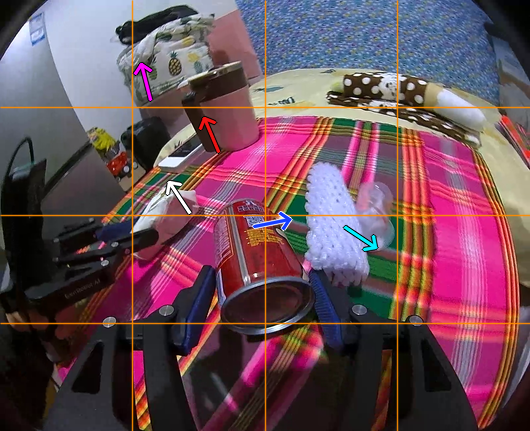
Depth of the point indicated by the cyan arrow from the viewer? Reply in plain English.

Looks like 0.140 m.

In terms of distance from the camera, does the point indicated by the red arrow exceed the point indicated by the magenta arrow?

nope

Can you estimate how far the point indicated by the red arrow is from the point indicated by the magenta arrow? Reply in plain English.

My estimate is 0.928 m.

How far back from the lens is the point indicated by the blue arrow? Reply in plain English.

That's 0.186 m.

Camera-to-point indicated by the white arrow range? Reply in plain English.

Close to 0.302 m.

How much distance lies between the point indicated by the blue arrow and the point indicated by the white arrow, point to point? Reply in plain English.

About 0.214 m, straight-line.

